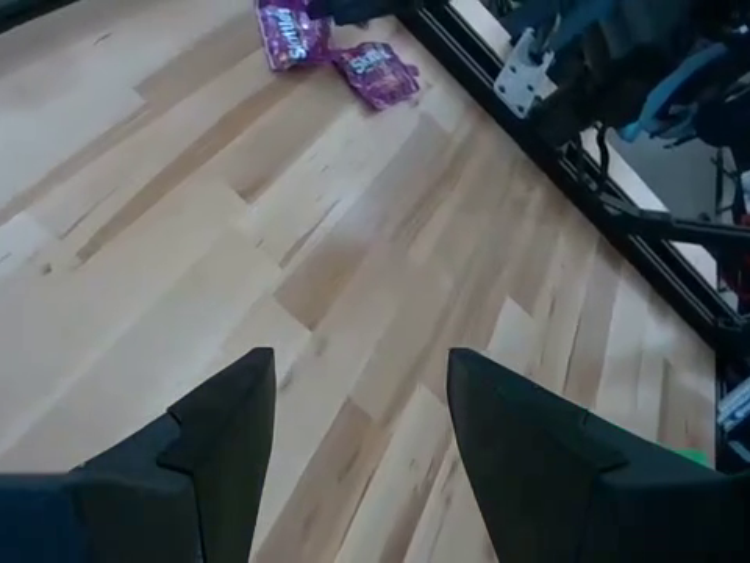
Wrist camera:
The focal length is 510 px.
Depth to the purple candy packet at pixel <296, 33>, please. Measure in centimetres. No need to be exact. Write numbers in words.
forty-four centimetres
What lateral correction lines the TCP up with the purple candy packet at pixel <296, 33>? Measure in centimetres. No need to be exact. Write numbers in words.
left by three centimetres
